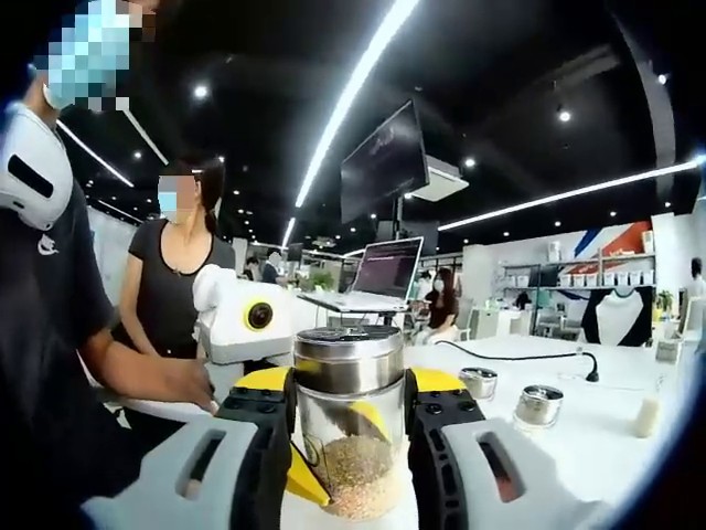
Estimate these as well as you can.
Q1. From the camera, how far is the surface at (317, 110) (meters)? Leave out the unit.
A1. 2.49

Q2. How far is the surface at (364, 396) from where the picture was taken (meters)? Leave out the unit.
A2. 0.09

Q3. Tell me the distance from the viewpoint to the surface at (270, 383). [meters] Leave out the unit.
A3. 0.08

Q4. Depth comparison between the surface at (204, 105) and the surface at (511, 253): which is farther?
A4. surface at (511, 253)

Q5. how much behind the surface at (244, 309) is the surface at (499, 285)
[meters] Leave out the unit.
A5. 4.52

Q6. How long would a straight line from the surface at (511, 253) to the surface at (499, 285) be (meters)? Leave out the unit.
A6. 0.82

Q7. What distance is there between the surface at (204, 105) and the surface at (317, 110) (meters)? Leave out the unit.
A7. 1.67

